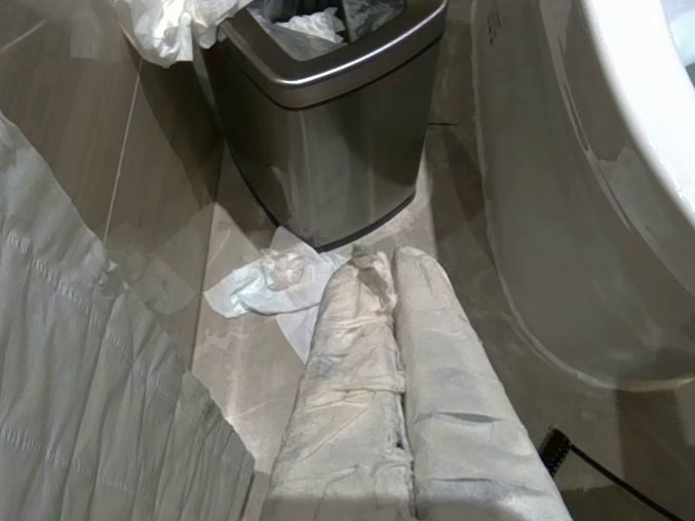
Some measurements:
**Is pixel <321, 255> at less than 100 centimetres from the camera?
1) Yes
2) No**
1

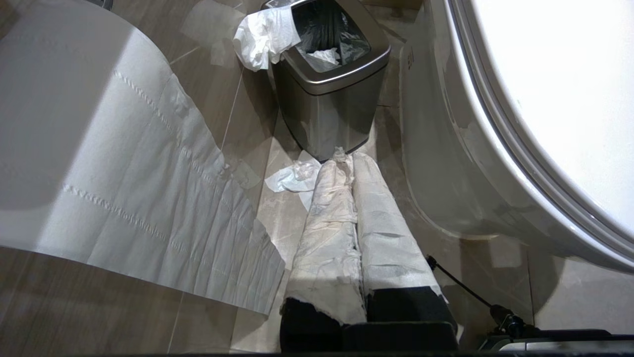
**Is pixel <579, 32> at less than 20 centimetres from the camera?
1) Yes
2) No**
2

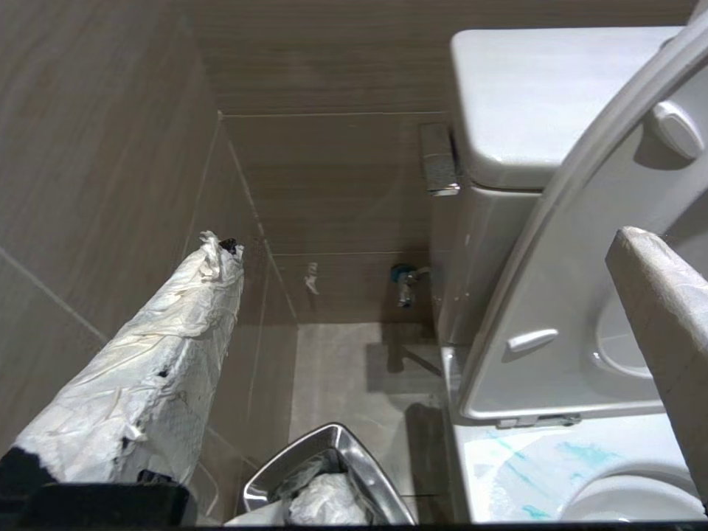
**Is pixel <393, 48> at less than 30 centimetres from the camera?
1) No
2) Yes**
1

